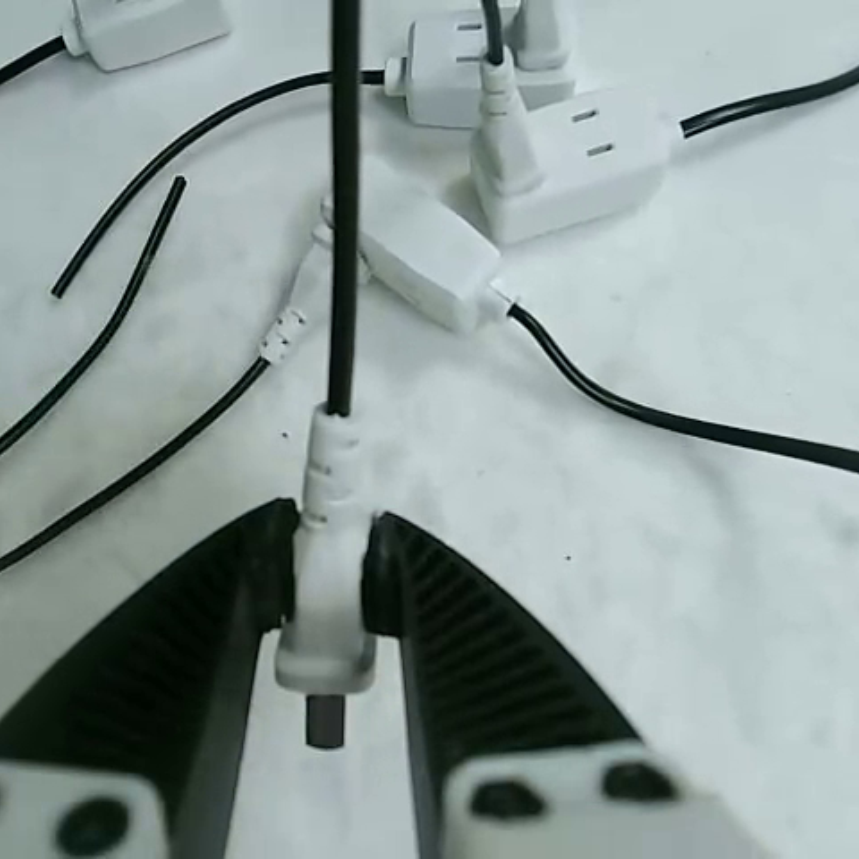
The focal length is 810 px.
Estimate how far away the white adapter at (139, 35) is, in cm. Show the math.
Physical size ≈ 5.2 cm
Opposite edges: (63, 35), (221, 35)
Size in pixels = 221 - 63 = 158 px
Distance = focal length * physical size / size in pixels = 810 * 5.2 / 158 = 26.7 cm
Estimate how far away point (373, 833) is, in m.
0.185
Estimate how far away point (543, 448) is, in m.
0.210
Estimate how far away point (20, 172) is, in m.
0.272
